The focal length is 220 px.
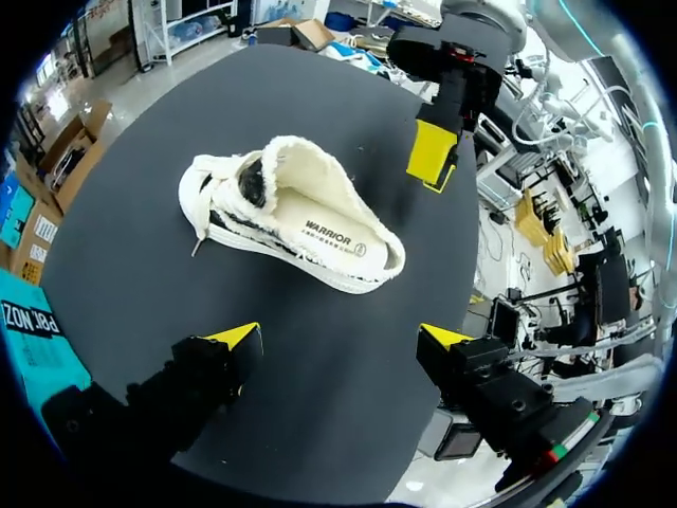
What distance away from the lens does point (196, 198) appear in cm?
19.0

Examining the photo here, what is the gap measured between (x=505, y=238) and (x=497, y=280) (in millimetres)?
429

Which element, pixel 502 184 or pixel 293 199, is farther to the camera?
pixel 502 184

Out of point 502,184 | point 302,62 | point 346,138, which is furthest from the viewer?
point 502,184

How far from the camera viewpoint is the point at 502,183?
4.214ft

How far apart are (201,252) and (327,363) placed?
0.18m

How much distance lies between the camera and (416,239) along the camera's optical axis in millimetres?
296

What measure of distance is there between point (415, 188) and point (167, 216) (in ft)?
1.17

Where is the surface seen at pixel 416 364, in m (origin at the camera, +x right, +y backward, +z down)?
(0.093, -0.239, 0.143)

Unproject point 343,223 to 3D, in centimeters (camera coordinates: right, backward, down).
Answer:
(0.3, -24.4, -2.7)

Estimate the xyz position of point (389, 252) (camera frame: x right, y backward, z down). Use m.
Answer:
(0.052, -0.231, 0.004)

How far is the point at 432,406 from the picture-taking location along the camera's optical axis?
0.736 ft

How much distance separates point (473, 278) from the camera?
0.999 feet

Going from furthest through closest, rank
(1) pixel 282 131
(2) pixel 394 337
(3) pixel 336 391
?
(1) pixel 282 131 > (2) pixel 394 337 > (3) pixel 336 391

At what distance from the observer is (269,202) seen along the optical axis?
13.9 centimetres

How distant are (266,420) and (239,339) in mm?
176

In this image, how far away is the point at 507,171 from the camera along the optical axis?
1.28 meters

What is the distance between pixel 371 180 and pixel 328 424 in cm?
32.2

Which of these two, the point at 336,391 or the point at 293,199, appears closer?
the point at 336,391

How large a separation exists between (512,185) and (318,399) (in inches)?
72.44

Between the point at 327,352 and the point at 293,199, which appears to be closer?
the point at 327,352

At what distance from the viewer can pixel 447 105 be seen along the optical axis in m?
0.13

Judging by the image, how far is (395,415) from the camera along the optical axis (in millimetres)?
211
